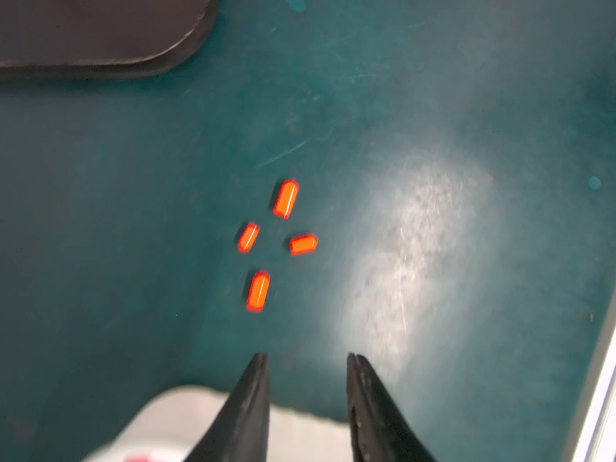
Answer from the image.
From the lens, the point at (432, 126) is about 20 centimeters away.
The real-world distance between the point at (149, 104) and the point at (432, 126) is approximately 21 centimeters.
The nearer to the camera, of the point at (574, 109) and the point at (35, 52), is the point at (35, 52).
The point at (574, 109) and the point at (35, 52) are 39 centimeters apart.
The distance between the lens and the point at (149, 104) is 18 centimeters.
